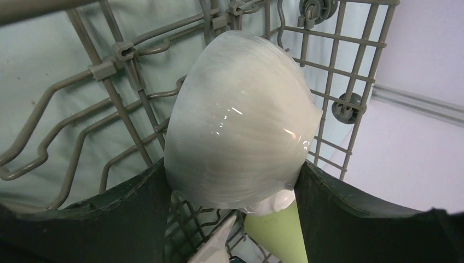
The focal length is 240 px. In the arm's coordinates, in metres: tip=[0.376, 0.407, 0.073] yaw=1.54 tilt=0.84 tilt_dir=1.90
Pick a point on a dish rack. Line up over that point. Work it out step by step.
Dish rack: at (193, 220)
Going straight down, the gripper lands at: (232, 160)
Offset right in the picture ≈ -0.001 m
Offset up in the picture ≈ -0.124 m
Picture right, in the arm's axes = (cos(yaw), sin(yaw)) = (cos(1.54), sin(1.54)) = (0.031, 1.000)
Picture up, in the arm's axes = (-sin(yaw), cos(yaw)) = (-1.000, 0.031)
Move = offset right × picture right + offset up × picture up = -0.001 × (0.031, 1.000) + (-0.124) × (-1.000, 0.031) = (0.124, -0.005) m
New position = tip + move = (0.376, 0.407) + (0.124, -0.005) = (0.500, 0.402) m
Distance to move = √(0.124² + (-0.005)²) = 0.124 m
Lined up to begin with (within 0.02 m)? 0.124 ≥ 0.02, so no
